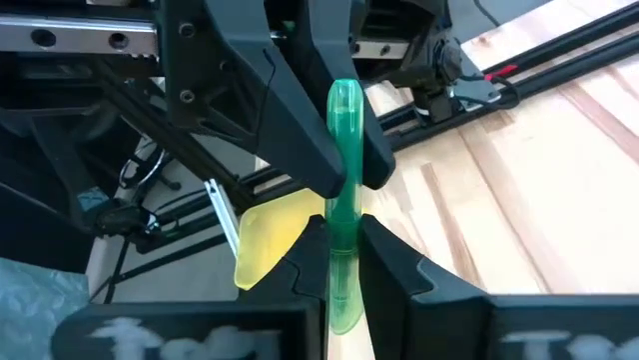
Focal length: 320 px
> What's the depth of the green marker seen at 348,188 in this frame? Tell me briefly.
Looks like 9.5 cm.
> Tell me how far into the scene the spot at 295,248 sits, measured from the camera. Tell me briefly.
8.1 cm or so.
> Measure the straight-line distance from the green marker seen at 348,188 to the spot at 446,202. Tell me briefly.
Straight line: 37.4 cm.
> The spot at 428,185 from the spot at 587,195, distance? Tell me briefly.
About 17.5 cm.
> Tell me the distance from the viewpoint to the spot at 141,154. Tell me briefly.
Maybe 270.2 cm.
> Say the depth of the spot at 399,170. Tell me briefly.
Depth: 49.7 cm.
> From where the camera sits, does the spot at 75,20 lie nearer than the spot at 587,195? Yes or no?
Yes
